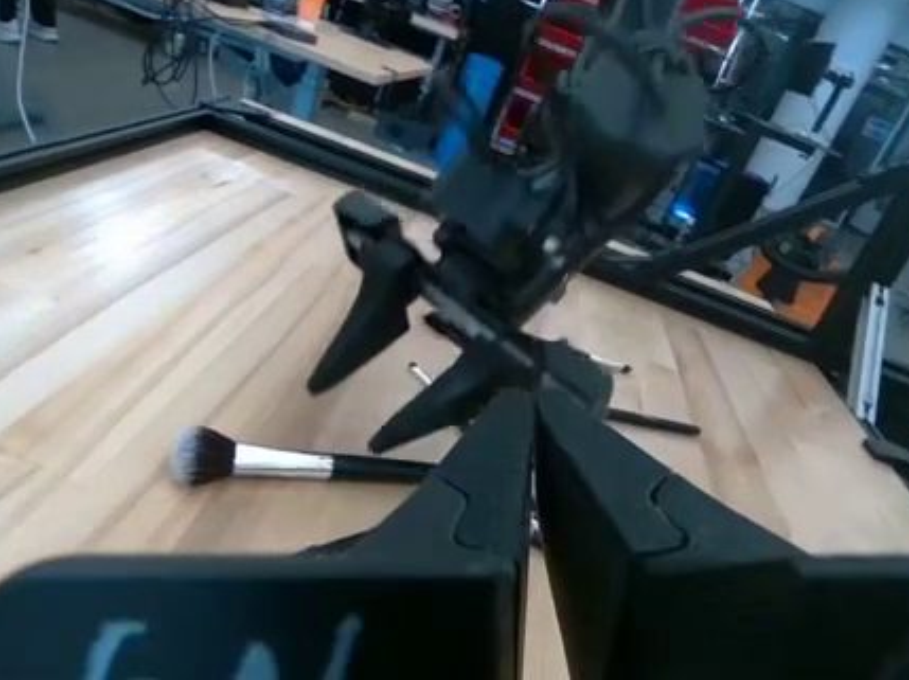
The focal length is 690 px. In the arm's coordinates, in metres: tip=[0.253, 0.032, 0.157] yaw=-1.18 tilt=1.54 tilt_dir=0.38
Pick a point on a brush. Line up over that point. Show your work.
Brush: at (215, 458)
Spot straight below the gripper: below the picture
Offset right in the picture ~ -0.076 m
Offset up in the picture ~ 0.163 m
Picture right, in the arm's axes = (cos(yaw), sin(yaw)) = (cos(-1.18), sin(-1.18)) = (0.381, -0.925)
Picture up, in the arm's axes = (-sin(yaw), cos(yaw)) = (0.925, 0.381)
Move = offset right * picture right + offset up * picture up = -0.076 * (0.381, -0.925) + 0.163 * (0.925, 0.381) = (0.122, 0.132) m
Goal = tip + move = (0.253, 0.032) + (0.122, 0.132) = (0.375, 0.164) m
Length of the move = sqrt(0.122**2 + 0.132**2) = 0.180 m
Lined up before the move (within 0.02 m)? 0.180 >= 0.02, so no
